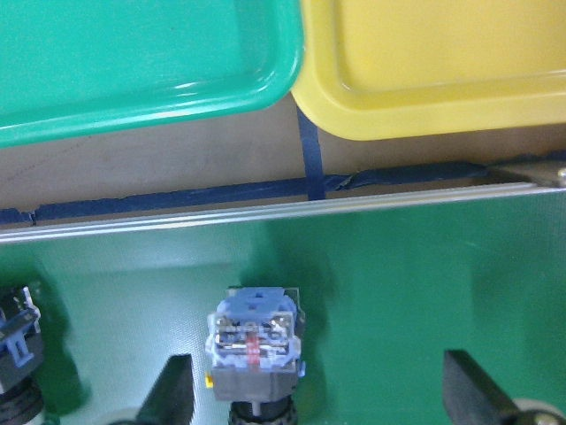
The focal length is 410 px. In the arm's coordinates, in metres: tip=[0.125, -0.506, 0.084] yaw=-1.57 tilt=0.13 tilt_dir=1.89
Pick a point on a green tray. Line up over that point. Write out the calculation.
Green tray: pixel (95, 66)
Going straight down, the gripper lands at: (317, 338)
Offset right in the picture ~ -0.124 m
Offset up in the picture ~ 0.129 m
Picture right, in the arm's axes = (cos(yaw), sin(yaw)) = (cos(-1.57), sin(-1.57)) = (0.001, -1.000)
Picture up, in the arm's axes = (-sin(yaw), cos(yaw)) = (1.000, 0.001)
Move = offset right * picture right + offset up * picture up = -0.124 * (0.001, -1.000) + 0.129 * (1.000, 0.001) = (0.129, 0.124) m
Target = tip + move = (0.125, -0.506) + (0.129, 0.124) = (0.254, -0.382) m
Distance to move = sqrt(0.129**2 + 0.124**2) = 0.179 m
Lined up to begin with (within 0.02 m)? 0.179 >= 0.02, so no
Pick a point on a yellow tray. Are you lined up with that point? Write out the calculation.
Yellow tray: pixel (395, 68)
Going straight down, the gripper lands at: (317, 338)
Offset right in the picture ~ 0.039 m
Offset up in the picture ~ 0.122 m
Picture right, in the arm's axes = (cos(yaw), sin(yaw)) = (cos(-1.57), sin(-1.57)) = (0.001, -1.000)
Picture up, in the arm's axes = (-sin(yaw), cos(yaw)) = (1.000, 0.001)
Move = offset right * picture right + offset up * picture up = 0.039 * (0.001, -1.000) + 0.122 * (1.000, 0.001) = (0.122, -0.039) m
Target = tip + move = (0.125, -0.506) + (0.122, -0.039) = (0.247, -0.545) m
Distance to move = sqrt(0.122**2 + (-0.039)**2) = 0.128 m
Lined up (within 0.02 m)? 0.128 >= 0.02, so no
